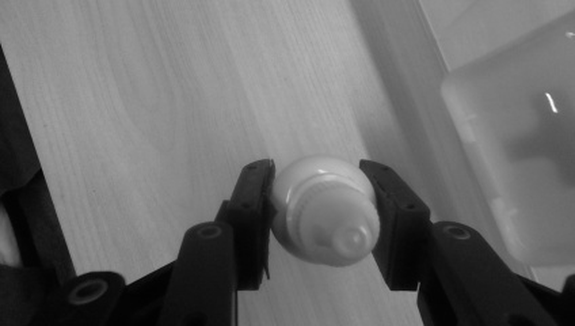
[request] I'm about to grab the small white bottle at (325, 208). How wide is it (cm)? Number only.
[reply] 2.7
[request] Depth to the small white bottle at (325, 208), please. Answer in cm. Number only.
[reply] 7.3
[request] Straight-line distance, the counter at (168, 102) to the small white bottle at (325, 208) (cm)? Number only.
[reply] 11.3
